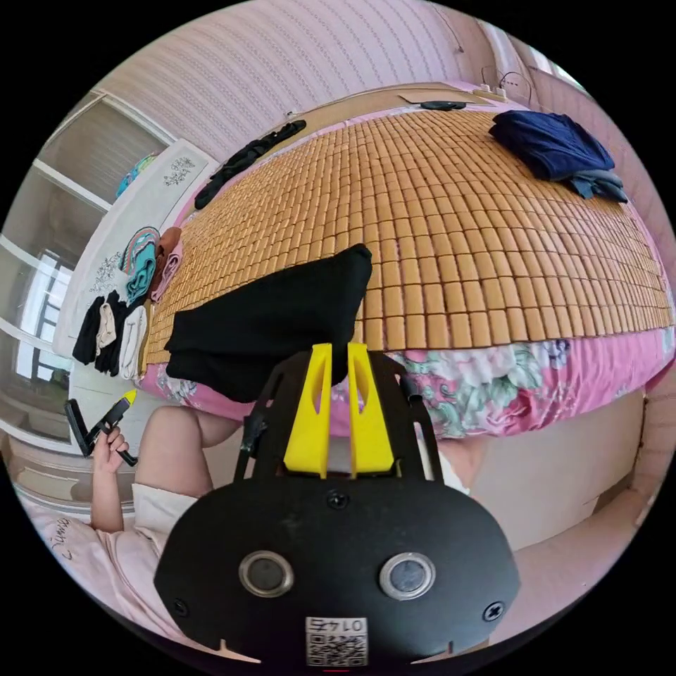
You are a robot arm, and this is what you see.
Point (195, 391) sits 15 inches from the camera.
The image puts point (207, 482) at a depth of 13 inches.
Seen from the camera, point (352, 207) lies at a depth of 12 inches.
